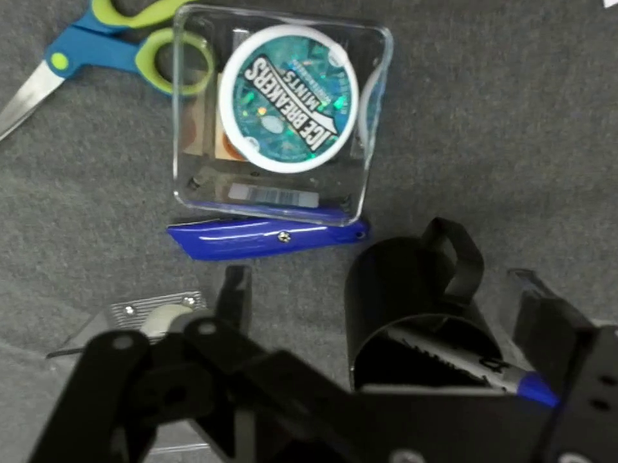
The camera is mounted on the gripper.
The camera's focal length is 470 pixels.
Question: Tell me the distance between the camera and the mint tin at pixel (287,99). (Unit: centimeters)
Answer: 25.8 cm

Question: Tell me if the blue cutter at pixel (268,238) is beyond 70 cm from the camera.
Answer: no

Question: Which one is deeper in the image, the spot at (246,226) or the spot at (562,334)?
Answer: the spot at (246,226)

